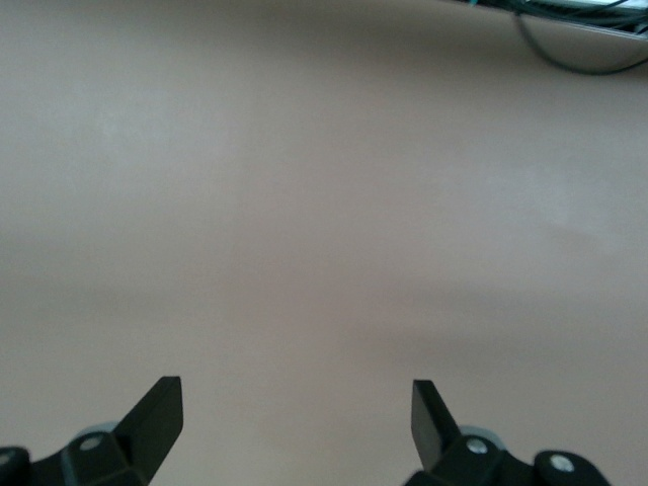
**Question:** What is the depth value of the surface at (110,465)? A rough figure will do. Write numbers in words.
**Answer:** ninety-seven millimetres

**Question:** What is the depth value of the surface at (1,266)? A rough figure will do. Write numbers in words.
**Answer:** five hundred sixty-five millimetres

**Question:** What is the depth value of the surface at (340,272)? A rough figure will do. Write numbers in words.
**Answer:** five hundred eighty-five millimetres

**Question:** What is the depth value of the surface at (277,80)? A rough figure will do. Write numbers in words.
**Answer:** five hundred forty-seven millimetres

